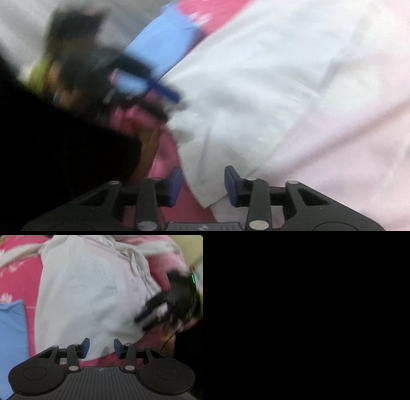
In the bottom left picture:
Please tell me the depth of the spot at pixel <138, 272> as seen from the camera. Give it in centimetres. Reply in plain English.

Relative to the camera, the spot at pixel <138, 272> sits at a depth of 37.0 cm.

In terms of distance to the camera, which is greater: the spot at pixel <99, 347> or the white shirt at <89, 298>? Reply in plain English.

Seen from the camera, of the spot at pixel <99, 347> and the white shirt at <89, 298> the further one is the white shirt at <89, 298>.

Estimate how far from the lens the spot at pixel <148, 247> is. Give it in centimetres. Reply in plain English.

The z-distance from the camera to the spot at pixel <148, 247> is 34.1 cm.

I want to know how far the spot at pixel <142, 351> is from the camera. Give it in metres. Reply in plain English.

The range from the camera to the spot at pixel <142, 351> is 0.088 m.

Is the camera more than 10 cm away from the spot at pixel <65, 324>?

yep

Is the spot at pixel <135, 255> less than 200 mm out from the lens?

nope

